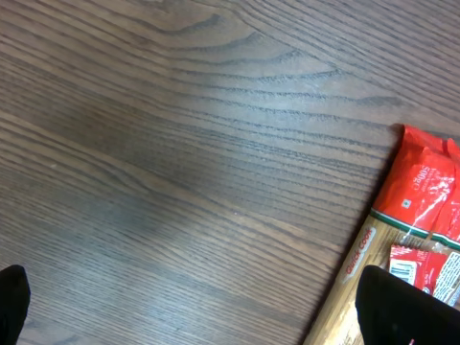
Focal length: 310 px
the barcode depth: 21.3 cm.
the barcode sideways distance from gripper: Right 14.9 cm.
